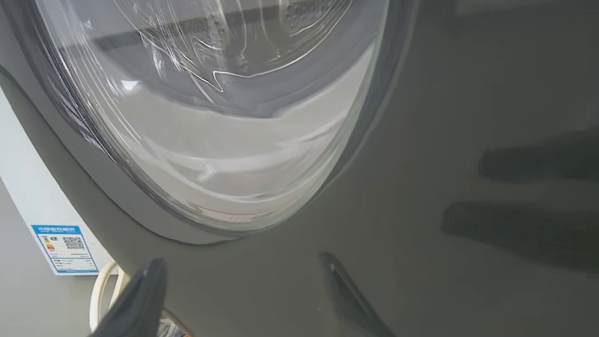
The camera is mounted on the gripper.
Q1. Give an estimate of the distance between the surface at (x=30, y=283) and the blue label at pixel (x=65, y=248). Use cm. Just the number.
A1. 11.6

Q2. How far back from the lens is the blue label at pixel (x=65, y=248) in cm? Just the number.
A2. 48.2

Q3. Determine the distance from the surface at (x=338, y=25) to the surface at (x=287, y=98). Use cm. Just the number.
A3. 9.0

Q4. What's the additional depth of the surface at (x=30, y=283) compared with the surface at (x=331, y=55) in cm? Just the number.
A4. 10.4

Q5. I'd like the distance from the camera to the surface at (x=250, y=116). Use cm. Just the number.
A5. 43.2

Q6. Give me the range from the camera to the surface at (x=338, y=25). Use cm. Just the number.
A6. 40.4

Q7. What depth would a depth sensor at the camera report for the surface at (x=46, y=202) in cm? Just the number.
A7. 43.0

